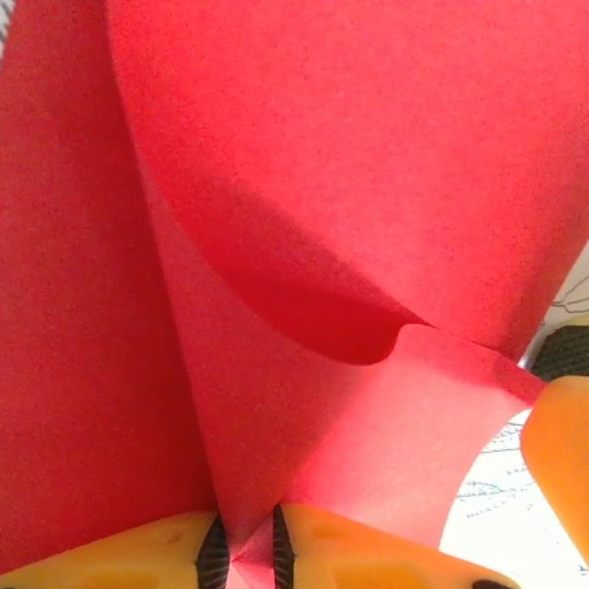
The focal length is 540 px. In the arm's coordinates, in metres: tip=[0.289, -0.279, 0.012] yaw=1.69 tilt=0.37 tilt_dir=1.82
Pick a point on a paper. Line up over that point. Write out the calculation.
Paper: pixel (367, 165)
Spot straight below the gripper: (244, 526)
Gap right in the picture: about 0.018 m
Gap up in the picture: about 0.059 m
Picture right, in the arm's axes = (cos(yaw), sin(yaw)) = (cos(1.69), sin(1.69)) = (-0.119, 0.993)
Picture up, in the arm's axes = (-sin(yaw), cos(yaw)) = (-0.993, -0.119)
Move = gap right * picture right + gap up * picture up = 0.018 * (-0.119, 0.993) + 0.059 * (-0.993, -0.119) = (-0.061, 0.011) m
Goal = tip + move = (0.289, -0.279) + (-0.061, 0.011) = (0.228, -0.268) m
Distance to move = sqrt((-0.061)^2 + 0.011^2) = 0.062 m
Lined up before moving (within 0.02 m)? 0.062 >= 0.02, so no
